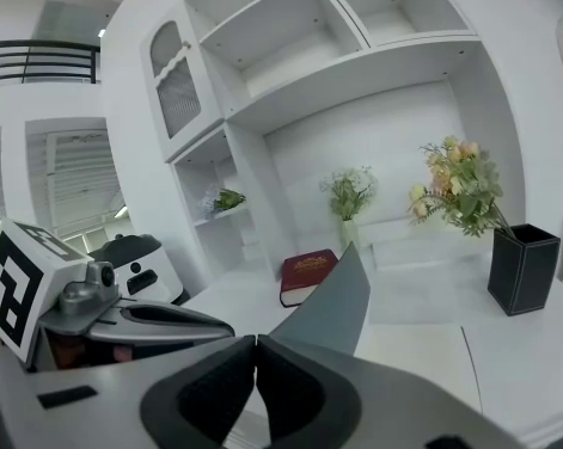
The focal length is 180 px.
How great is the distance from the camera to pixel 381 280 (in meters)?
0.401

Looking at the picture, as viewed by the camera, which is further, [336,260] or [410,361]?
[336,260]

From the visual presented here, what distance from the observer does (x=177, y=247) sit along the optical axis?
1078mm

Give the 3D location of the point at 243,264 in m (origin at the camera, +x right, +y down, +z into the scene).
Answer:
(-0.173, 0.182, 0.792)

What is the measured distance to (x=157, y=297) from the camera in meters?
0.738

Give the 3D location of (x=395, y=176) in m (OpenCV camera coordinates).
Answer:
(0.382, -0.168, 0.568)

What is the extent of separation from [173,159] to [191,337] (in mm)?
667

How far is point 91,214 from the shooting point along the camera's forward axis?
108.68 inches

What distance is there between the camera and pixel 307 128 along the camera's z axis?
636 mm

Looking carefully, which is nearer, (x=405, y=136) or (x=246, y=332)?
(x=246, y=332)

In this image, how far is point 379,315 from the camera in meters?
0.288

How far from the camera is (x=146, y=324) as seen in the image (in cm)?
8.9

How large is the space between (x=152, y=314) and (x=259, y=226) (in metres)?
0.420

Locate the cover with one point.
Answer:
(331, 302)

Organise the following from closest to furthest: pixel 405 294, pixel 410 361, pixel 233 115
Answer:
pixel 410 361 < pixel 405 294 < pixel 233 115

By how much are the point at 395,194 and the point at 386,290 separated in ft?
1.204

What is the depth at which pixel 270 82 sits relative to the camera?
0.627 meters

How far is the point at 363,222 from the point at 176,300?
1.002 metres
